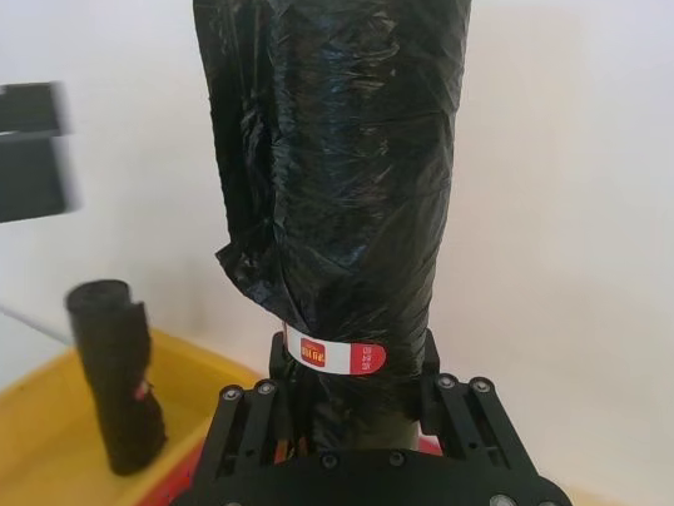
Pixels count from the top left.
the label at pixel [336, 356] to the point at [30, 330] dist: 63.3 centimetres
the point at [603, 362]-the label at pixel [336, 356] closer to camera: the label at pixel [336, 356]
the point at [559, 14] camera depth: 23.1 centimetres
line length the point at [559, 14] to the point at [603, 362]: 19.4 centimetres
the point at [30, 330] depth beyond the point at [558, 284]: 34.4 centimetres
